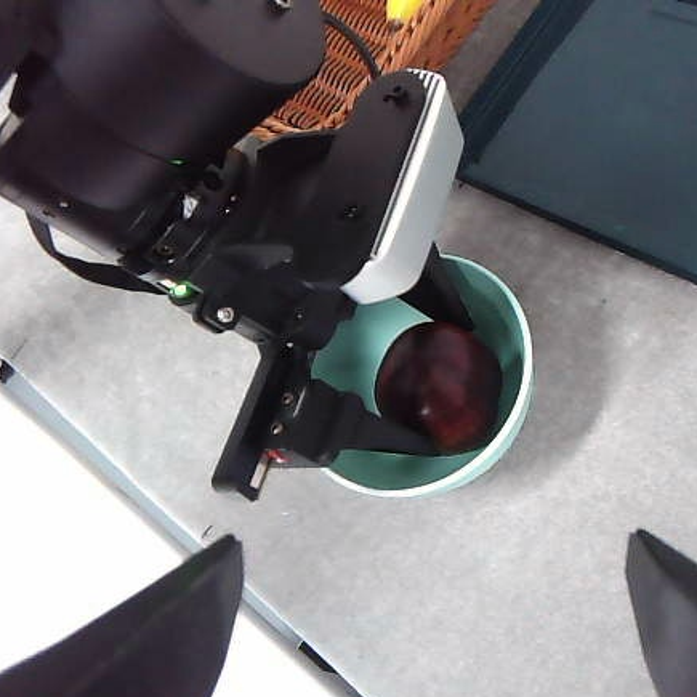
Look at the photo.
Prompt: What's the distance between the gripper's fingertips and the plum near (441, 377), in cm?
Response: The plum near (441, 377) sits 19.6 centimeters from the gripper's fingertips.

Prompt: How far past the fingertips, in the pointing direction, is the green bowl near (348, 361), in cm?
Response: In the gripper's forward direction, the gap from the tips to the green bowl near (348, 361) measures 24.1 centimeters.

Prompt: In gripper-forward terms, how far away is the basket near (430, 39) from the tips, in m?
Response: Along where the gripper points, the separation between its tips and the basket near (430, 39) is 0.363 meters.

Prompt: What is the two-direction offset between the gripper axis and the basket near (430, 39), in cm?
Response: The in-plane displacement from the gripper axis to the basket near (430, 39) amounts to 0.2 centimeters to the left and 10.6 centimeters up.

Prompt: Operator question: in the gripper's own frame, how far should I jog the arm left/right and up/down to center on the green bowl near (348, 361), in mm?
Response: Aligning the claw with the green bowl near (348, 361) in gripper coordinates takes 44 millimeters to the left and 50 millimeters down.

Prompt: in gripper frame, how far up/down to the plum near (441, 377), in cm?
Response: The up/down offset of the plum near (441, 377) from the tool axis, in the gripper's own frame, is 4.0 centimeters down.

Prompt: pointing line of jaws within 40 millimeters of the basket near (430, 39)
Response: no

